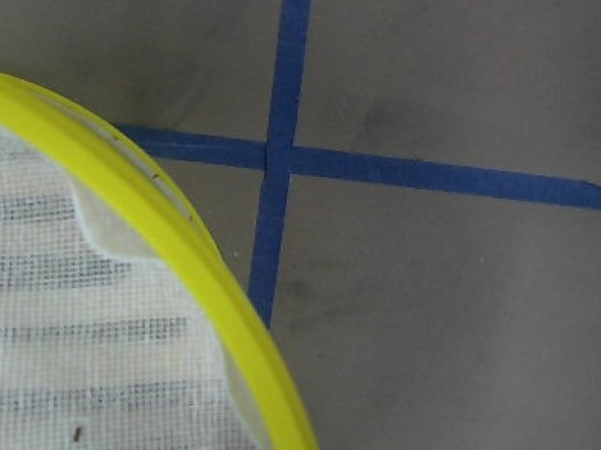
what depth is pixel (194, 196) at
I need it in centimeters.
About 25.2 cm.
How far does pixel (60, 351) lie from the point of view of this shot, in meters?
About 0.150 m.
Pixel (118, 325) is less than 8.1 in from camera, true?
Yes.
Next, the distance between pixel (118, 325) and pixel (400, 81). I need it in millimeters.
About 148 mm.
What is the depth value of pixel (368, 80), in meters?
About 0.255 m.
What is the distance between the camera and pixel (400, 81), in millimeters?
About 256 mm.
